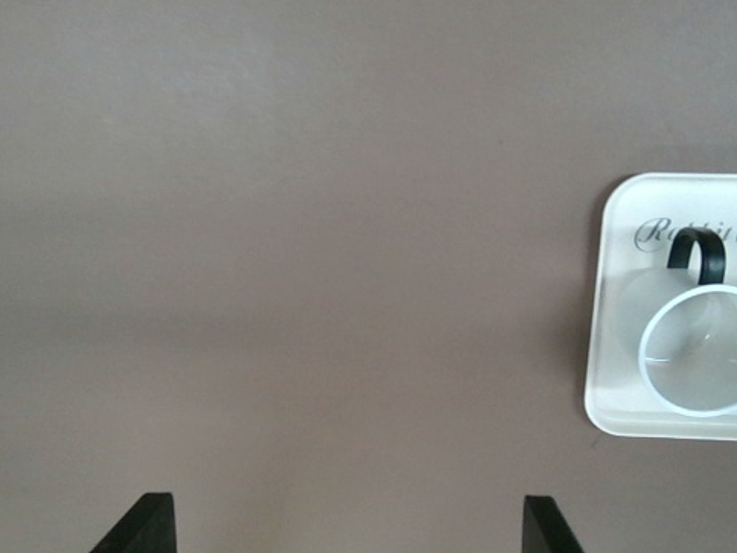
If the gripper moved right, as seen from its wrist camera, would that carry it toward the handle? Yes.
Sliding the handle straight sideways out of the frame, which way is the shorter trip, right or left? Right.
Bucketing x into two bins where bin 0 is the left half, which does the cup fall in, column 0 or column 1? Column 1.
To centre the cup in a zoomed-in view, which direction should the image itself be dragged, left or right? Left.
